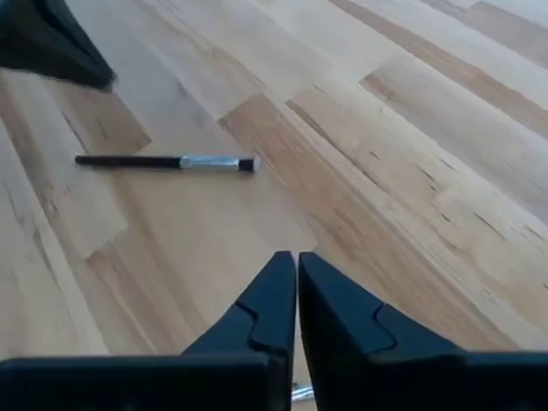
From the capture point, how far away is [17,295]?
0.249 metres

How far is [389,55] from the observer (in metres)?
0.287

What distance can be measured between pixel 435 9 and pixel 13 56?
0.927 ft

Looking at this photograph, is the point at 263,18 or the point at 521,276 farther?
the point at 263,18

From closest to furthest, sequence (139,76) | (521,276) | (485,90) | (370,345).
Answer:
(370,345) < (521,276) < (485,90) < (139,76)

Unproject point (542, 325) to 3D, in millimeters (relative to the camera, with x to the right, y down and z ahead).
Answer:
(124, 55, 194)

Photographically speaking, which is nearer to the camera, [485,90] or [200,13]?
[485,90]

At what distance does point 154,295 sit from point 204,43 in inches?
8.04

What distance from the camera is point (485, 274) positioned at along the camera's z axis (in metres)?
0.209

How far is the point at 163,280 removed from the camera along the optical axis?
9.35 inches

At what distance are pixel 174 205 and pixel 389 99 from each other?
0.155 m

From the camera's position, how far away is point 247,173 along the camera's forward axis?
0.262 metres

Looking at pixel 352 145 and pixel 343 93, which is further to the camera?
pixel 343 93

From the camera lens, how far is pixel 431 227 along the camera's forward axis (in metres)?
0.225

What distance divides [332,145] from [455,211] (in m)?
0.082

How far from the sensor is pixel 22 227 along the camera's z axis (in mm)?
273

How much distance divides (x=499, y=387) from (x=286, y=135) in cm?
24.3

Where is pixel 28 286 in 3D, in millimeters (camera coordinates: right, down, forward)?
(-152, 50, 251)

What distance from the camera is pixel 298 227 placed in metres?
0.238

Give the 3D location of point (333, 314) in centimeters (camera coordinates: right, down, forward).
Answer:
(1.1, 1.9, 7.4)

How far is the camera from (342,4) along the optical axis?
31.9 centimetres

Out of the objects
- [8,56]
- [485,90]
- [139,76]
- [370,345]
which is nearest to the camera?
[370,345]
